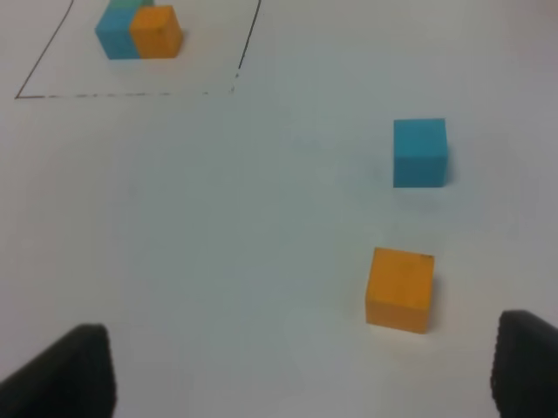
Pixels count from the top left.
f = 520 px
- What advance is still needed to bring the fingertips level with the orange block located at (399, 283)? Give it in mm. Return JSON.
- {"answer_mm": 205}
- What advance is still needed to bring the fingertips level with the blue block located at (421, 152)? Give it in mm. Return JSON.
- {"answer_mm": 296}
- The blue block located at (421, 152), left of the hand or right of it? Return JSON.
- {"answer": "right"}
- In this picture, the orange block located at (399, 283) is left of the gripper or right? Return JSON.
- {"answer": "right"}
